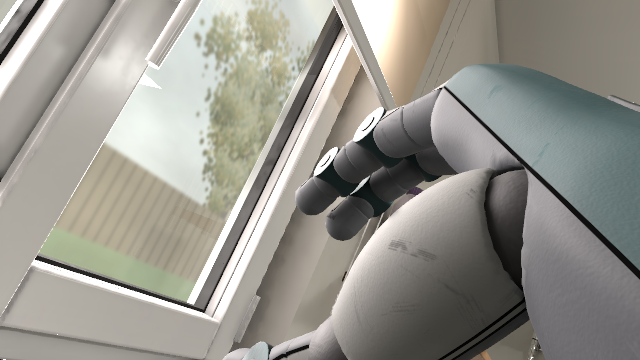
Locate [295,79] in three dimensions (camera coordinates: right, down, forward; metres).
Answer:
(-0.187, -0.768, 3.781)

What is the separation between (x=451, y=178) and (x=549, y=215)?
2.3 cm

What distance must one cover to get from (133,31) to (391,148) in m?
0.426

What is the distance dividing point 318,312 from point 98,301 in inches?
17.75

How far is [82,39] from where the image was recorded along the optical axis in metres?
0.483

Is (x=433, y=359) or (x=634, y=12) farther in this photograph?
(x=634, y=12)

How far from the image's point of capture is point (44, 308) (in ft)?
1.630

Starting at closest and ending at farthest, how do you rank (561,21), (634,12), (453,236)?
(453,236), (634,12), (561,21)

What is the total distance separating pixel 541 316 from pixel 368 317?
3.2 centimetres

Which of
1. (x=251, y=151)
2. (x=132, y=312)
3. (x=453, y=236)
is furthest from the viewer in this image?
(x=251, y=151)

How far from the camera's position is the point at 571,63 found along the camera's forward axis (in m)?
1.522

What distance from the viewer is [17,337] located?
0.504 metres

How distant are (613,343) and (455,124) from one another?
0.062 m

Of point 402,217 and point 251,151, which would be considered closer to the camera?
point 402,217

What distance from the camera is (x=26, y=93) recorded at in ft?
1.478

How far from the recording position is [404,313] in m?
0.087

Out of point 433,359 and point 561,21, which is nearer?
point 433,359

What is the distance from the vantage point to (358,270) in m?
0.097

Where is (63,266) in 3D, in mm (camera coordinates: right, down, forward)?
(-282, 95, 545)

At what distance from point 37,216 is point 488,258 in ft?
1.591

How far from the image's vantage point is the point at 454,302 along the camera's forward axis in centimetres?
8.3

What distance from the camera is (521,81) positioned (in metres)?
0.105

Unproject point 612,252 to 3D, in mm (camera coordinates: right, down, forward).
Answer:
(36, 9, 60)
